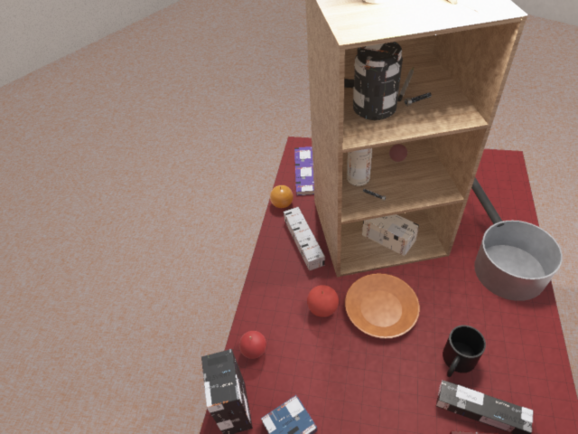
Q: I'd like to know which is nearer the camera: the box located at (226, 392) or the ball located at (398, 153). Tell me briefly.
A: The box, I think.
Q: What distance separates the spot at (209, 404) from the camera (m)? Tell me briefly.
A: Looks like 0.779 metres.
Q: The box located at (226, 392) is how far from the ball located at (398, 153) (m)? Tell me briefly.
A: Approximately 0.646 metres.
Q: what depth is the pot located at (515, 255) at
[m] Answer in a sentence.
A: It's roughly 1.131 metres from the lens.
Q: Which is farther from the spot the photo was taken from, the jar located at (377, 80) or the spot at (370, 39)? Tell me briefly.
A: The jar located at (377, 80), I'd say.
